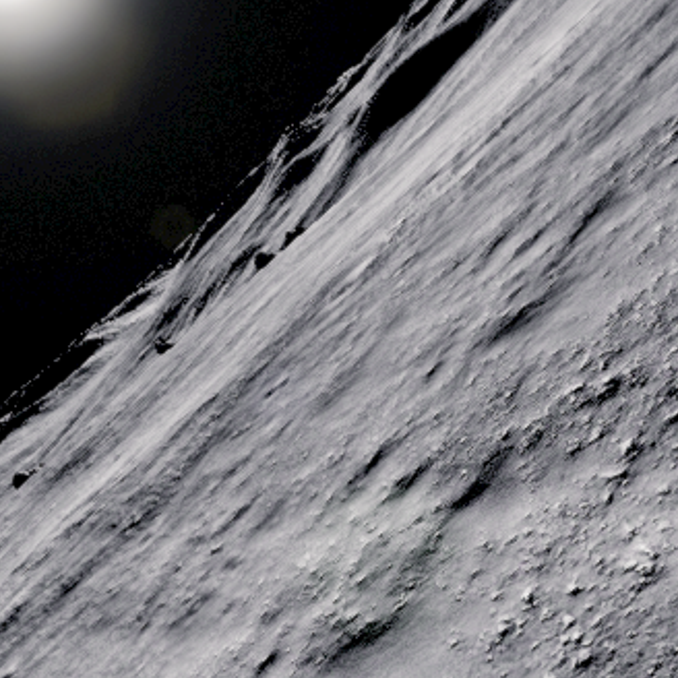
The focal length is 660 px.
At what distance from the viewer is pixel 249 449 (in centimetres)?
1301

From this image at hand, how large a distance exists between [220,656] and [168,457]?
11826mm

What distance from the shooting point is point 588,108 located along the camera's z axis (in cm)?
1220

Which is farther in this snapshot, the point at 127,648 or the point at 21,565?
the point at 21,565

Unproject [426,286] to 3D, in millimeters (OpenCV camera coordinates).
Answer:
(1428, -950, 11975)

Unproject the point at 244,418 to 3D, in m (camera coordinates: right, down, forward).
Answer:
(-2.24, 1.80, 15.14)

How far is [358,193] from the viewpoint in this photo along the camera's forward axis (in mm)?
32927

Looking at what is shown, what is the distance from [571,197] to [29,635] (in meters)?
14.5

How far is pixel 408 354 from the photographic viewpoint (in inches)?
401

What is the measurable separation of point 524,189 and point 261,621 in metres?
8.10

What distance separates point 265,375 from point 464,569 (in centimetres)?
1179

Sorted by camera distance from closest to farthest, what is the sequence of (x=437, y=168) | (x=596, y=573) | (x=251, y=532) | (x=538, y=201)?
(x=596, y=573)
(x=251, y=532)
(x=538, y=201)
(x=437, y=168)

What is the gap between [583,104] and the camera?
41.4ft

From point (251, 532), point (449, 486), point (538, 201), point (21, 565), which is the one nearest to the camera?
point (449, 486)

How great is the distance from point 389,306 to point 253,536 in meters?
5.23

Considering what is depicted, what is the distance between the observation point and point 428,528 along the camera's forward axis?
6.41 meters

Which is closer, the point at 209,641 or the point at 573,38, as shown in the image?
the point at 209,641

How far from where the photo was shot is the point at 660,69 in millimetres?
10689

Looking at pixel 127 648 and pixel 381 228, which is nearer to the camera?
pixel 127 648

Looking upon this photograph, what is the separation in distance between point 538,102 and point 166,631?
13362 mm

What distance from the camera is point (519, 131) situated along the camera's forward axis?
1506cm

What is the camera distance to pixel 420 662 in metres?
5.13

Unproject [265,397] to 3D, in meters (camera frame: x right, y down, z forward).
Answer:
(-1.76, 1.32, 15.11)
